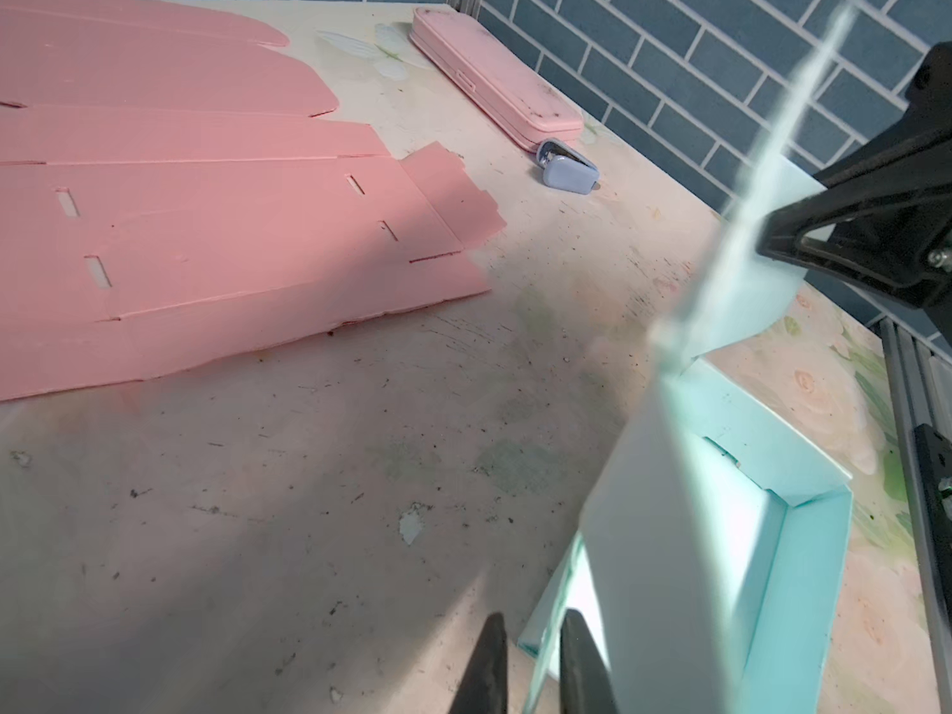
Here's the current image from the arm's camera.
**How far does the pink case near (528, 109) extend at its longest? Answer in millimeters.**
Approximately 203 mm.

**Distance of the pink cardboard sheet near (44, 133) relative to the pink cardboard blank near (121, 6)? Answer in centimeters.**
Roughly 15.7 cm in a straight line.

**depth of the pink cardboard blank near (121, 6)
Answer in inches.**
Around 12.1 in.

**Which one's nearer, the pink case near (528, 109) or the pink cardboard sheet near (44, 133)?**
the pink cardboard sheet

